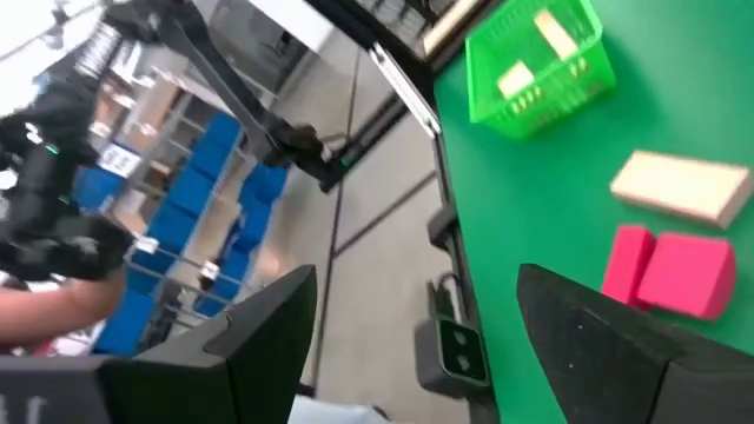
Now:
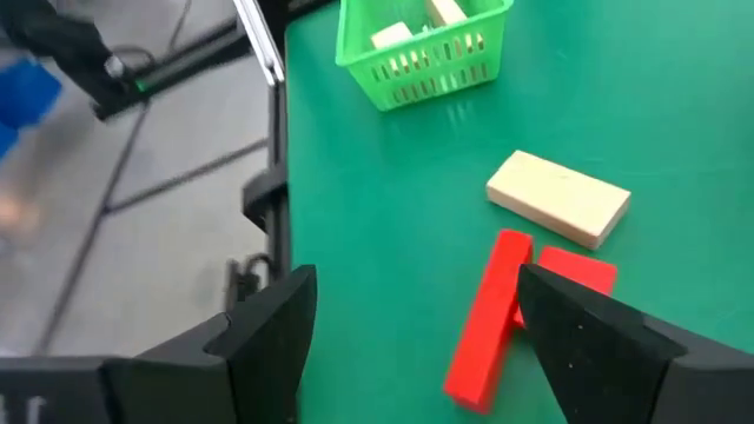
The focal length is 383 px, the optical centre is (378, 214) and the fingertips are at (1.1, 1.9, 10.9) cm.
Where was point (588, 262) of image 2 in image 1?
[701, 244]
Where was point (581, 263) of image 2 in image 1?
[691, 246]
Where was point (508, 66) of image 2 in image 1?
[627, 68]
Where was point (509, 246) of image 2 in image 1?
[626, 239]
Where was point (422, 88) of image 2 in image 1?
[547, 113]
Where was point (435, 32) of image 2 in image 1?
[542, 74]
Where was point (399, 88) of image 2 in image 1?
[528, 119]
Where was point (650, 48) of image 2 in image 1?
out of view
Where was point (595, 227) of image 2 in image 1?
[714, 209]
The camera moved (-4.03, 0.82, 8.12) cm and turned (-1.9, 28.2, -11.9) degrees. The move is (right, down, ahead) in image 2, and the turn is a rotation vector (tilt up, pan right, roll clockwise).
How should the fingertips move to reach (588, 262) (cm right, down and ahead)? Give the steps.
Same point in image 1: (701, 244)
Lens distortion: small
Corrected for the turn = (701, 244) rotated by (1.9, -28.2, 11.9) degrees = (451, 261)
Disparity in x = 451 - 588 = -137 px
Pixels from centre = 451 - 378 = 73 px
Depth = (focal length * move right - pixels from centre * move ahead) / disparity = (383 * (-4.03) - 73 * 8.12) / (-137) = (-1543.49 - 592.76) / (-137) = -2136.25 / (-137) = 15.6 cm
Right of the camera = (x - centre x) * depth / focal length = (588 - 378) * 15.6 / 383 = 8.6 cm
Down from the camera = (y - centre y) * depth / focal length = (262 - 214) * 15.6 / 383 = 2.0 cm
Offset = (right, down, depth) - fingertips = (8.6, 2.0, 15.6) - (1.1, 1.9, 10.9) = (7.5, 0.1, 4.7) cm
Is that point where the fingertips would close? no
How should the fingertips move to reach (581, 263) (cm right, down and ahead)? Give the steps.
Same point in image 1: (691, 246)
Lens distortion: small
Corrected for the turn = (691, 246) rotated by (1.9, -28.2, 11.9) degrees = (445, 261)
Disparity in x = 445 - 581 = -136 px
Pixels from centre = 445 - 378 = 67 px
Depth = (focal length * move right - pixels from centre * move ahead) / disparity = (383 * (-4.03) - 67 * 8.12) / (-136) = (-1543.49 - 544.04) / (-136) = -2087.53 / (-136) = 15.3 cm
Right of the camera = (x - centre x) * depth / focal length = (581 - 378) * 15.3 / 383 = 8.1 cm
Down from the camera = (y - centre y) * depth / focal length = (263 - 214) * 15.3 / 383 = 2.0 cm
Offset = (right, down, depth) - fingertips = (8.1, 2.0, 15.3) - (1.1, 1.9, 10.9) = (7.0, 0.1, 4.4) cm
Is that point where the fingertips would close? no
